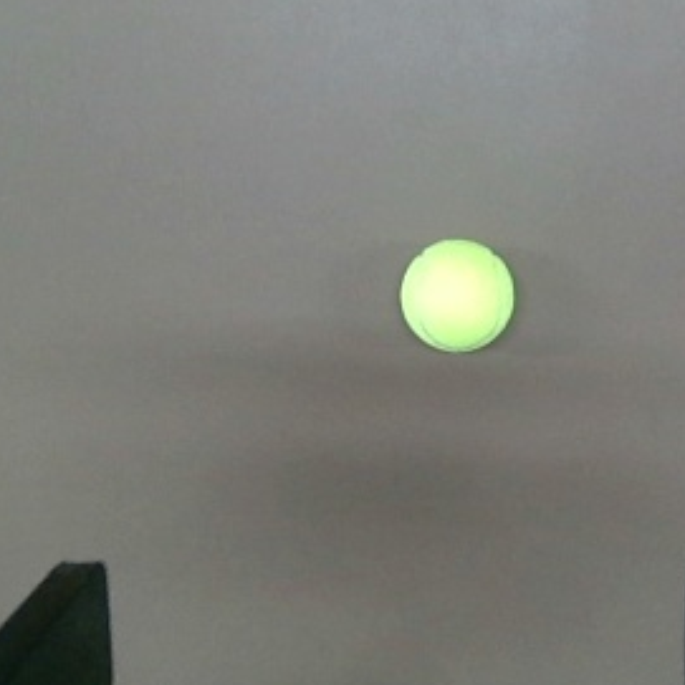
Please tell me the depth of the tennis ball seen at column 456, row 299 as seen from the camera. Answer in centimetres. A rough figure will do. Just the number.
56
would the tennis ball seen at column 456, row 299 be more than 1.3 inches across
yes
